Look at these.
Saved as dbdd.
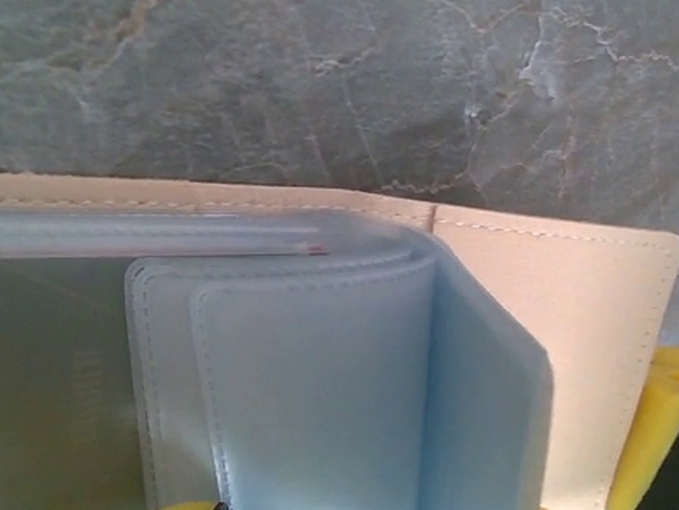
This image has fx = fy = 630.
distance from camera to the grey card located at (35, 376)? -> approx. 0.082 meters
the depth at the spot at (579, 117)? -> approx. 0.147 meters
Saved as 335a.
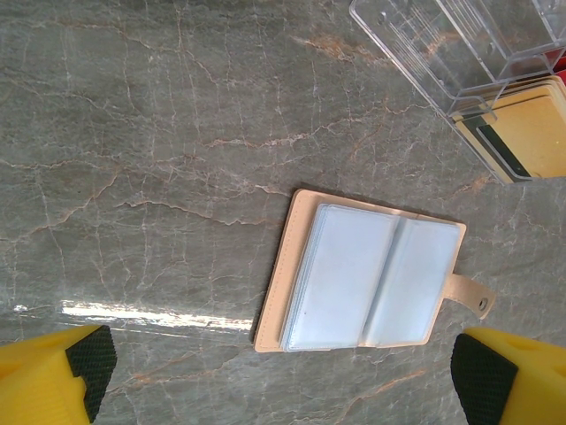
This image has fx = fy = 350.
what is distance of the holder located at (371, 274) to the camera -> approx. 0.234 meters
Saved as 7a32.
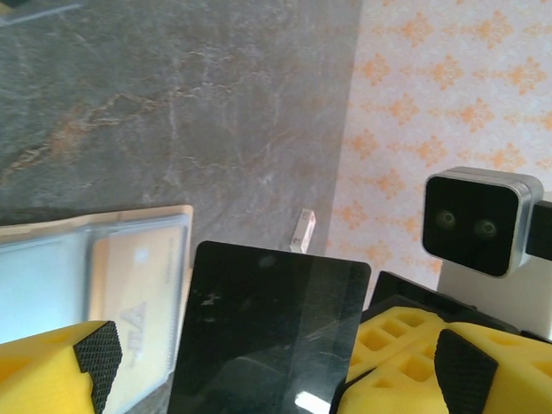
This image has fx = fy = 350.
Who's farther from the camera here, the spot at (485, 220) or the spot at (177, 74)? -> the spot at (177, 74)
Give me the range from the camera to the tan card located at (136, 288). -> approx. 0.162 meters
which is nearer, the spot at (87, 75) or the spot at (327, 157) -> the spot at (87, 75)
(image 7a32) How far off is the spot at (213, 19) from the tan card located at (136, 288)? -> approx. 0.154 meters
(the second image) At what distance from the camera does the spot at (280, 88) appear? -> approx. 0.182 meters
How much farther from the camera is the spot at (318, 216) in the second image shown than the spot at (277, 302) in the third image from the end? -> 0.121 meters
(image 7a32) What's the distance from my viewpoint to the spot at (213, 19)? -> approx. 0.199 meters
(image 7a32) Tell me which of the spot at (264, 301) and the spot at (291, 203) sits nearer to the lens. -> the spot at (264, 301)
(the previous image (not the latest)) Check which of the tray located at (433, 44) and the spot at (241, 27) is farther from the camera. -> the tray located at (433, 44)
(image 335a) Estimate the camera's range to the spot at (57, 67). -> approx. 0.140 meters
